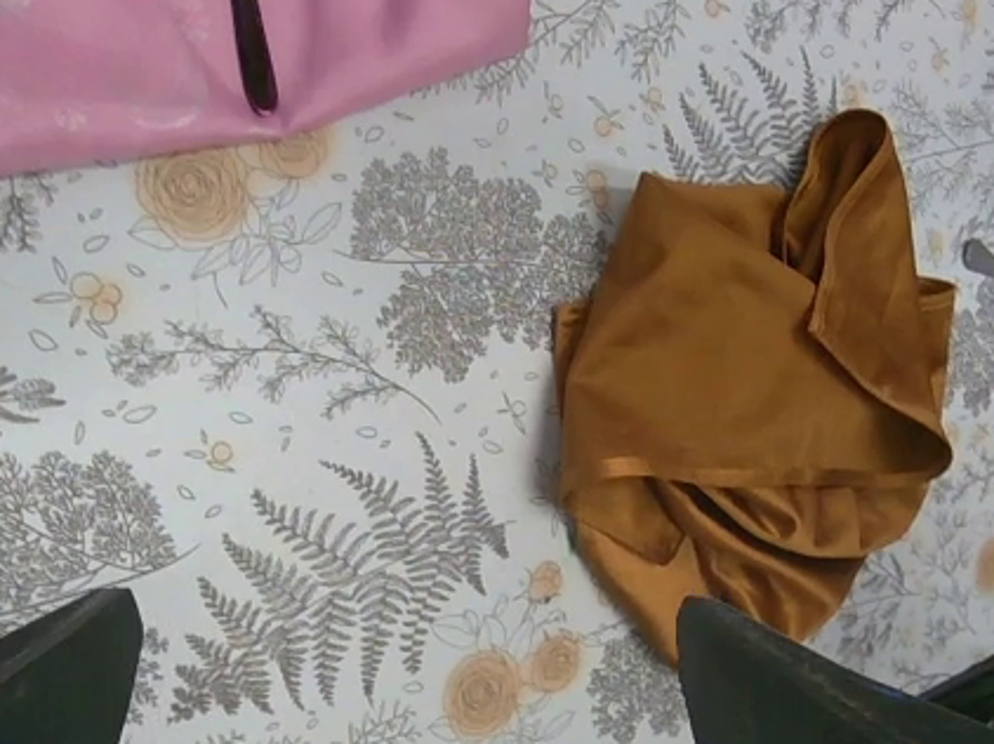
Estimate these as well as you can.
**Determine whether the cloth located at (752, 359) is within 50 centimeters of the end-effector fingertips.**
yes

